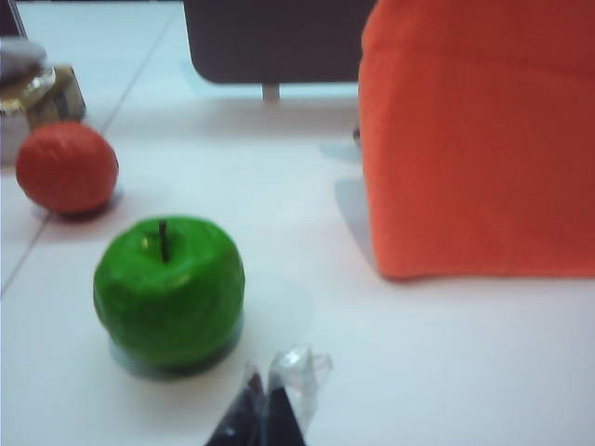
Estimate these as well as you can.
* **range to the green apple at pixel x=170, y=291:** 20.4 cm.
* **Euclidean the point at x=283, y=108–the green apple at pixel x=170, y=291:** 41.1 cm.
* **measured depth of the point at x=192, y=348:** 22.0 cm.
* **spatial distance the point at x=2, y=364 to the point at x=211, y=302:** 13.7 cm.
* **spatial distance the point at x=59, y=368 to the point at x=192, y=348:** 8.8 cm.
